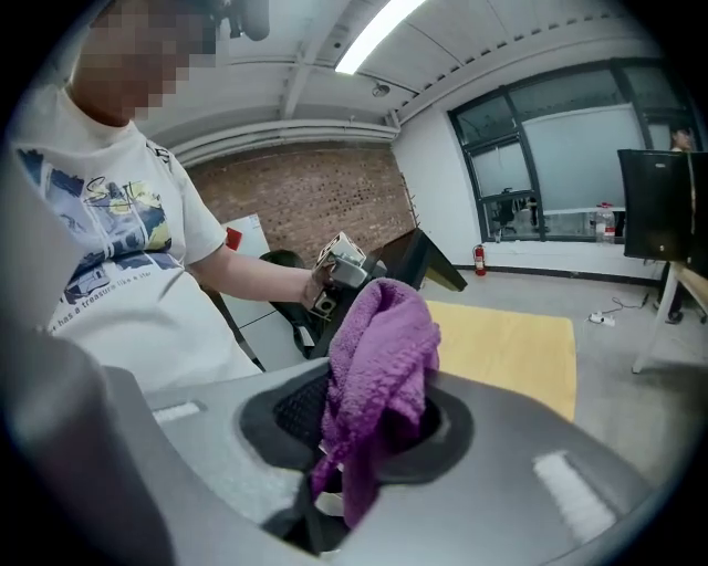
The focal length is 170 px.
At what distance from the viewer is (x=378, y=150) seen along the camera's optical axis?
2328mm

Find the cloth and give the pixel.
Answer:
(375, 365)

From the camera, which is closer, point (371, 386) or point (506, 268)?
point (371, 386)

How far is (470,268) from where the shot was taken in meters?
2.340

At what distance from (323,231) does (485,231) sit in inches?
91.78

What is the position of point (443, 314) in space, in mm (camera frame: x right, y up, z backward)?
(296, -121, -556)

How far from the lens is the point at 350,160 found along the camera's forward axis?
209.6 centimetres

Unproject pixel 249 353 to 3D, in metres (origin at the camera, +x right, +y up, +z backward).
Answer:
(-1.261, -0.832, -1.630)

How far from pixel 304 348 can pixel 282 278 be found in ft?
2.835

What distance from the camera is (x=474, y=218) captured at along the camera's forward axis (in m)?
2.018

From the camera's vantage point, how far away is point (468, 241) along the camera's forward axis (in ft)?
7.277

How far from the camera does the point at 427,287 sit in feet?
7.712

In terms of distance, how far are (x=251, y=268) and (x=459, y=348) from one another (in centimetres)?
53.4

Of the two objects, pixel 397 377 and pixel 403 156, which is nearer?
pixel 397 377

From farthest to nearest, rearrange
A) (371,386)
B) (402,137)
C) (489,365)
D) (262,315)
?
1. (402,137)
2. (262,315)
3. (489,365)
4. (371,386)

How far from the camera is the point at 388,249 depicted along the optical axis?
20.0 centimetres

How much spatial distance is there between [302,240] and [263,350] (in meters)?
1.267

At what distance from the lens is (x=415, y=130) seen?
2002 millimetres
